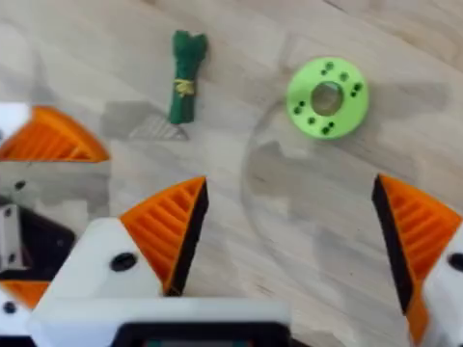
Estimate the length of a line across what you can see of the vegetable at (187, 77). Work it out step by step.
Actual size ≈ 9.6 cm
Edge pixels: (185, 122), (190, 34)
Apparent size = sqrt((190 - 185)^2 + (122 - 34)^2) = 88 px
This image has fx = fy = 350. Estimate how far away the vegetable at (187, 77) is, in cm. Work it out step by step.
Depth = focal length * actual size / apparent size = 350 * 9.6 / 88 = 38.2 cm
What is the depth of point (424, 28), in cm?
38.4
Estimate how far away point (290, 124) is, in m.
0.409
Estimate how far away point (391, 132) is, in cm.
40.5
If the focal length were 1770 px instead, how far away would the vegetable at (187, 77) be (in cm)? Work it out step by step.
Depth = focal length * actual size / apparent size = 1770 * 9.6 / 88 = 193.1 cm
